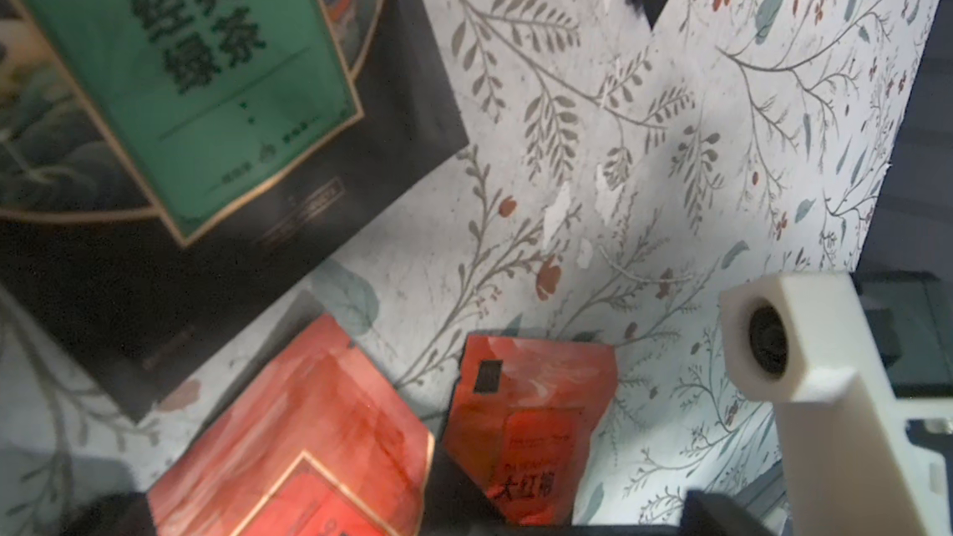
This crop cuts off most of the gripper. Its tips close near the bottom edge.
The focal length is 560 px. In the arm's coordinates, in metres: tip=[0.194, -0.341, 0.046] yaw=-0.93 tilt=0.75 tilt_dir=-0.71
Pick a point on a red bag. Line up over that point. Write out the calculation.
Red bag: pixel (534, 393)
Where the gripper would land: (323, 439)
Gap right in the image ≈ 0.072 m
Gap up in the image ≈ -0.024 m (as if seen from straight overhead; perspective puts the point's pixel above the landing spot)
Image right, in the arm's axes = (cos(yaw), sin(yaw)) = (cos(-0.93), sin(-0.93)) = (0.598, -0.802)
Image up, in the arm's axes = (-sin(yaw), cos(yaw)) = (0.802, 0.598)
Move = gap right * image right + gap up * image up = 0.072 * (0.598, -0.802) + (-0.024) * (0.802, 0.598) = (0.024, -0.072) m
New position = tip + move = (0.194, -0.341) + (0.024, -0.072) = (0.218, -0.413) m
Distance to move = sqrt(0.024^2 + (-0.072)^2) = 0.076 m
Lined up before moving (within 0.02 m)? 0.076 >= 0.02, so no
